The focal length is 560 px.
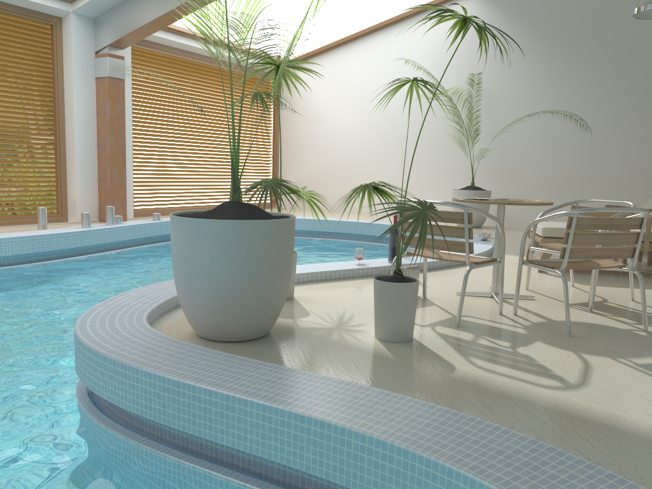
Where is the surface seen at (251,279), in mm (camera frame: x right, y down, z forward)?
(-364, 170, 2770)

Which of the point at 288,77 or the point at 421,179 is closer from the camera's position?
the point at 288,77

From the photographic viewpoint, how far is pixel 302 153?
12662 millimetres

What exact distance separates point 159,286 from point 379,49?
8.97 m

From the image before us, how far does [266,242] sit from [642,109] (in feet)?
28.2

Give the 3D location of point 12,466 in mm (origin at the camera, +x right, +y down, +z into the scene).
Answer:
(-1192, 843, 2146)

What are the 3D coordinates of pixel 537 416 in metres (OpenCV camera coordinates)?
(0.79, 0.64, 2.12)

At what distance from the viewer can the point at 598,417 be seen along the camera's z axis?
2126mm

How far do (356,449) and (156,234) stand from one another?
23.3ft

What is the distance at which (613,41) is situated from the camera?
9237 millimetres

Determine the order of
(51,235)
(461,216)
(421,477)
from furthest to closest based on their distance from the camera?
(51,235) > (461,216) > (421,477)

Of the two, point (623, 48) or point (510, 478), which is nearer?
point (510, 478)

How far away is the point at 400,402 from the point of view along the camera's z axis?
2.02 metres

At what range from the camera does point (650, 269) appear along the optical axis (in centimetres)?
575

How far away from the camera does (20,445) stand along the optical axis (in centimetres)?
231

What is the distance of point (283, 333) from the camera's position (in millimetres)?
3101

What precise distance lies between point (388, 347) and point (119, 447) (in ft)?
4.40

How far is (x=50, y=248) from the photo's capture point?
659 cm

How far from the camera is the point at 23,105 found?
8189 millimetres

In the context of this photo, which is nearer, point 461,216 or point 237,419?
point 237,419

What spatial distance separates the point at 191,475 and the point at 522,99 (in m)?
9.55

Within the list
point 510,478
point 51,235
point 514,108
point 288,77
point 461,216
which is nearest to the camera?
point 510,478

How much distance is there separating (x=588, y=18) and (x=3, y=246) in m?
9.32
